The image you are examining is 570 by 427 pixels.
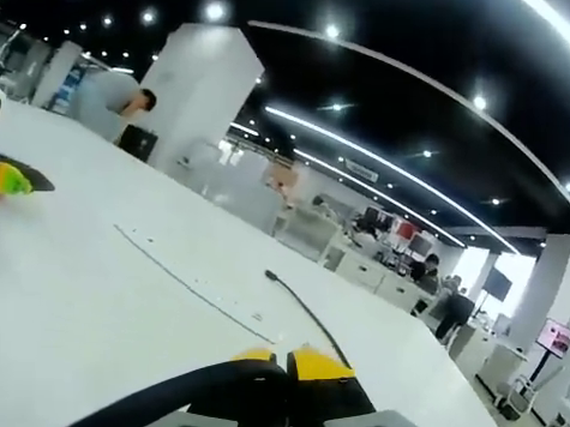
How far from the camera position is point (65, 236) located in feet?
0.71

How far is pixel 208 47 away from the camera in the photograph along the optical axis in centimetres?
245.4

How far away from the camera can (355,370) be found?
28.5cm

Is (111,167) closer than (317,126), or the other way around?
(111,167)

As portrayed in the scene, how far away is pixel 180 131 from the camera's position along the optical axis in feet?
8.63

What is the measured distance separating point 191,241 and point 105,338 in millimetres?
322

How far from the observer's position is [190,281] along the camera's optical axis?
1.005 feet

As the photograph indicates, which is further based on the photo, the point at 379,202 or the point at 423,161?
the point at 379,202

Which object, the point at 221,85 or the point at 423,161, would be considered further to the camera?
the point at 423,161

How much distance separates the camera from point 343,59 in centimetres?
285.9

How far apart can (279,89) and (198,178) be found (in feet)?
13.71

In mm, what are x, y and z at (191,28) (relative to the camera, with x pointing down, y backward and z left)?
(-2465, -2518, 1200)

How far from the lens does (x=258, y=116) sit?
5.19 meters

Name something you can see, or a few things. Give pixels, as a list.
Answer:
- black data cable (120, 421)

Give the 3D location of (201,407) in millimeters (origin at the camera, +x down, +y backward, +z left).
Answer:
(65, -64, 28)

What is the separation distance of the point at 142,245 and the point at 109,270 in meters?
0.10

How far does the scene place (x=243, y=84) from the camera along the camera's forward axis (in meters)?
3.18

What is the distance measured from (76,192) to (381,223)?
4980mm
